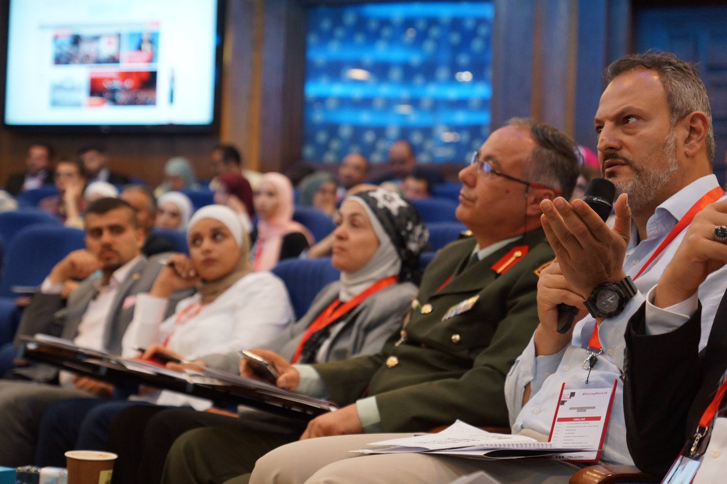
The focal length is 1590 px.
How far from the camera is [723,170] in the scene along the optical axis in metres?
11.9

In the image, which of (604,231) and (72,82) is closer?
(604,231)

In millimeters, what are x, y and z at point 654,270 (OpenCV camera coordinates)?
(532, 51, 2916)

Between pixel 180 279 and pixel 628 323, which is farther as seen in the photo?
pixel 180 279

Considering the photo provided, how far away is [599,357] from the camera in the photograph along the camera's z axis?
118 inches

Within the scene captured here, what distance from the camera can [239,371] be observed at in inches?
192

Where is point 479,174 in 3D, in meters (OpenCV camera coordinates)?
(0.31, -0.18, 4.24)

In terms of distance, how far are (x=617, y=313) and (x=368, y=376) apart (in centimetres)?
187

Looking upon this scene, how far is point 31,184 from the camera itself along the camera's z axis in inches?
577

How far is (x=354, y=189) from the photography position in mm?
6266

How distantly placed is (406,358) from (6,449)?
4.99ft

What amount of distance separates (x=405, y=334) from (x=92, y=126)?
1139 cm

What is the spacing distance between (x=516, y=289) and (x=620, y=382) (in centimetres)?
86

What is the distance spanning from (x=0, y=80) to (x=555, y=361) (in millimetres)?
13137

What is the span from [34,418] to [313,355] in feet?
3.19

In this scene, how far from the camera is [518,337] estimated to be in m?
3.62

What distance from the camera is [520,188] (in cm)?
415

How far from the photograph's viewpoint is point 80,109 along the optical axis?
15281 mm

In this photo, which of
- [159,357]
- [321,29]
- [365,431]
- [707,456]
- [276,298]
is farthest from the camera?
[321,29]

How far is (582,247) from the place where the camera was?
2.56 meters

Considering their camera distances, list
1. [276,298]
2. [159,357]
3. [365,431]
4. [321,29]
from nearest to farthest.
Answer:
[365,431] → [159,357] → [276,298] → [321,29]

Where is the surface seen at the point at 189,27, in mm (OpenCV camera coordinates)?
(-1580, -1950, 14477)

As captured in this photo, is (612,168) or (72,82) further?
(72,82)
